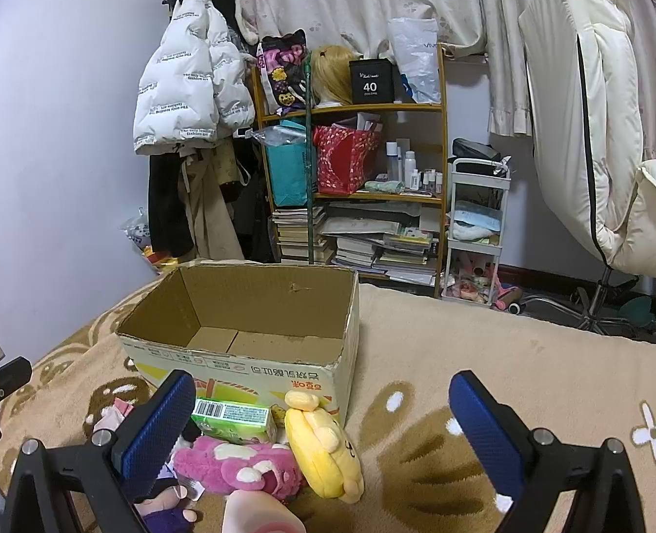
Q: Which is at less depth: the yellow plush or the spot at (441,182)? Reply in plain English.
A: I'd say the yellow plush.
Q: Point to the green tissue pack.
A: (234,419)
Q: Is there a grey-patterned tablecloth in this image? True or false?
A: false
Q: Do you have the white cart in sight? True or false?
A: true
